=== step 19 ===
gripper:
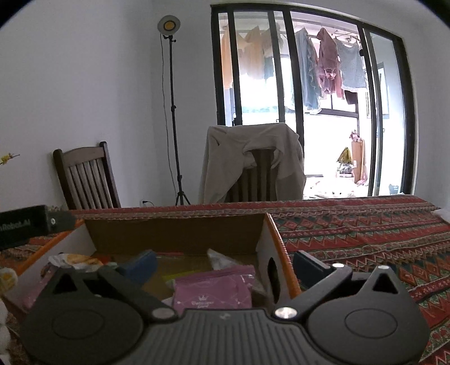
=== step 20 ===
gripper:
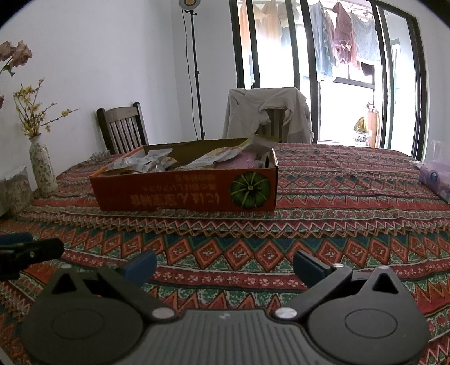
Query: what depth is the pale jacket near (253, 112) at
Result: Roughly 116.1 cm.
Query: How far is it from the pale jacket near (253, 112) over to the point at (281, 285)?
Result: Roughly 115.9 cm.
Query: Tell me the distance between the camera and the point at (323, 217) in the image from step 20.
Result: Roughly 28.3 cm.
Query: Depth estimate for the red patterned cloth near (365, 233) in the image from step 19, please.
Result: Roughly 34.4 cm.
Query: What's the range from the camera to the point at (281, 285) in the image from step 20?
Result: Roughly 18.8 cm.
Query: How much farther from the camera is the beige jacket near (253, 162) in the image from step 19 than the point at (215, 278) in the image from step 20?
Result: 84.2 cm.
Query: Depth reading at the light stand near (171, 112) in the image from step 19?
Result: Roughly 158.7 cm.
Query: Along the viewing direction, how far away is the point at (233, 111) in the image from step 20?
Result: Roughly 118.8 cm.
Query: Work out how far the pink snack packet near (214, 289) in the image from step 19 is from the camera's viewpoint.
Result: Roughly 16.0 cm.
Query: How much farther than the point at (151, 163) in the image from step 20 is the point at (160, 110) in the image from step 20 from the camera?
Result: Roughly 116.8 cm.
